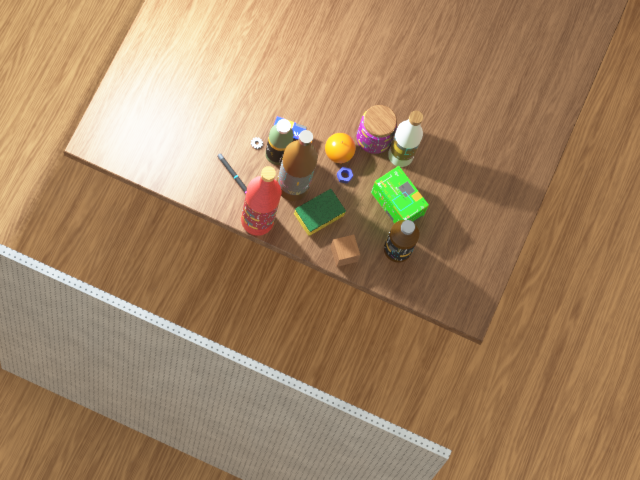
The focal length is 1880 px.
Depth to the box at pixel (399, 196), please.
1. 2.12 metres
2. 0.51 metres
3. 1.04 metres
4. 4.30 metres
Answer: 4.
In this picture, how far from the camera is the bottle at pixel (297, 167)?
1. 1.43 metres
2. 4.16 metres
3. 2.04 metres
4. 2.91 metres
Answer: 2.
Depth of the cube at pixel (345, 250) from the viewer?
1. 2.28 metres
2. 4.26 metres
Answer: 2.
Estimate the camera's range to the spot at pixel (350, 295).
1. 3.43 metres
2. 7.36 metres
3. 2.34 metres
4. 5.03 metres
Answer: 4.
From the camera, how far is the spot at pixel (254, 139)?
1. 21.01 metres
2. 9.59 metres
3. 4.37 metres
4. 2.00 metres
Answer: 3.
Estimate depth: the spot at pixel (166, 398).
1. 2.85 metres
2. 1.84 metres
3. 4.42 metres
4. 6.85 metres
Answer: 3.
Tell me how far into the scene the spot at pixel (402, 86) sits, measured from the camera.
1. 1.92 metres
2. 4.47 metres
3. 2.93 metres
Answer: 2.
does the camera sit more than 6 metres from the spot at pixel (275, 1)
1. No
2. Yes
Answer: 1.
